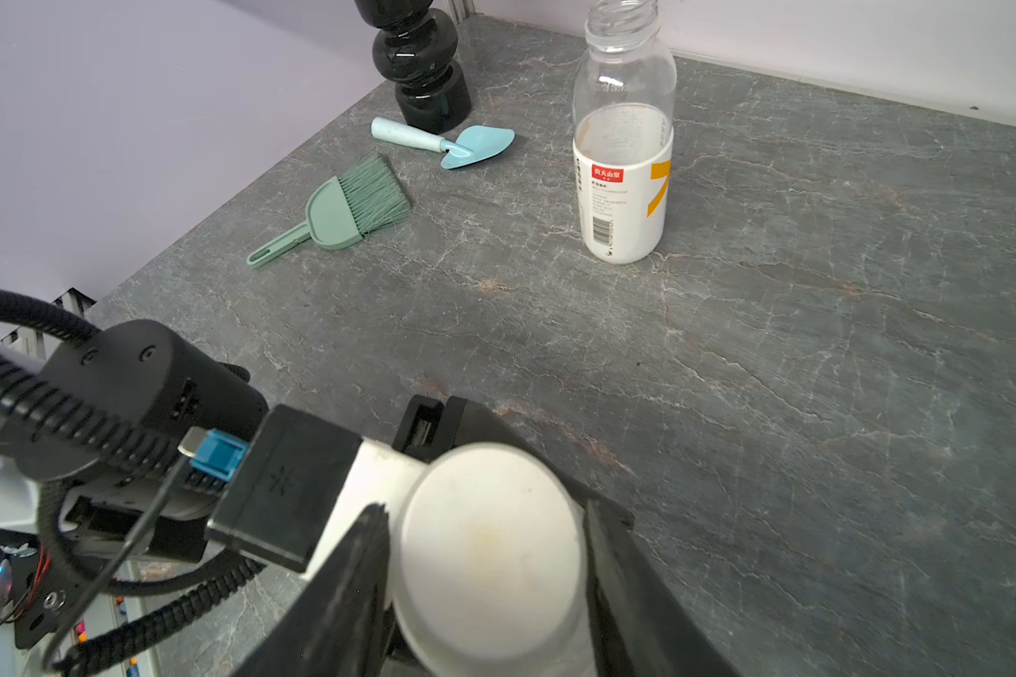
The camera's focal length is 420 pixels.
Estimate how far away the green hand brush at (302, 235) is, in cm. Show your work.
Physical size ~ 19.2 cm
Opposite edges: (249, 266), (397, 181)
Size in the image = sqrt((397 - 249)**2 + (266 - 181)**2) = 171 px
Depth = focal length * physical size / size in the image = 420 * 19.2 / 171 = 47.2 cm
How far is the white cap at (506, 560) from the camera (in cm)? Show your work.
Physical size ~ 3.7 cm
Opposite edges: (392, 560), (584, 560)
Size in the image = 584 - 392 = 192 px
Depth = focal length * physical size / size in the image = 420 * 3.7 / 192 = 8.1 cm
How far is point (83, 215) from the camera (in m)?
0.515
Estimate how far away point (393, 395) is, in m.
0.345
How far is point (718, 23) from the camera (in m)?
0.469
